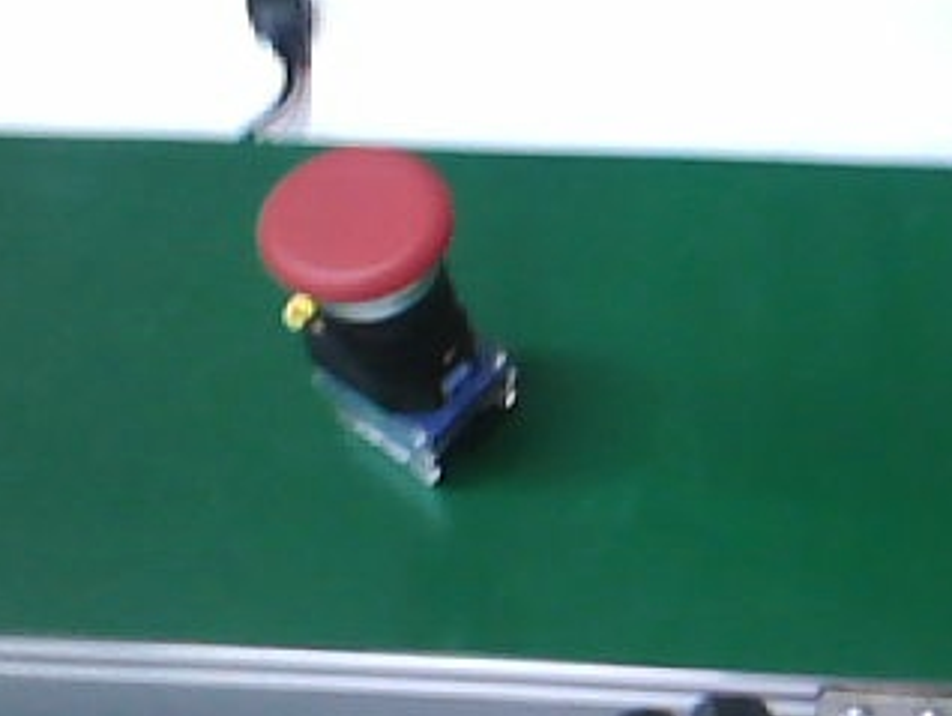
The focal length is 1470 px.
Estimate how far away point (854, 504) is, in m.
0.335
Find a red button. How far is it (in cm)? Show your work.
Position in the image: (357, 226)
Endpoints: (258, 226), (450, 226)
Size in the image = 450 − 258 = 192 px
Physical size ≈ 3.7 cm
Depth = focal length × physical size ÷ size in the image = 1470 × 3.7 ÷ 192 = 28.3 cm
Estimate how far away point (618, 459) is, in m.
0.344
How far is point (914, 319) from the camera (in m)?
0.361
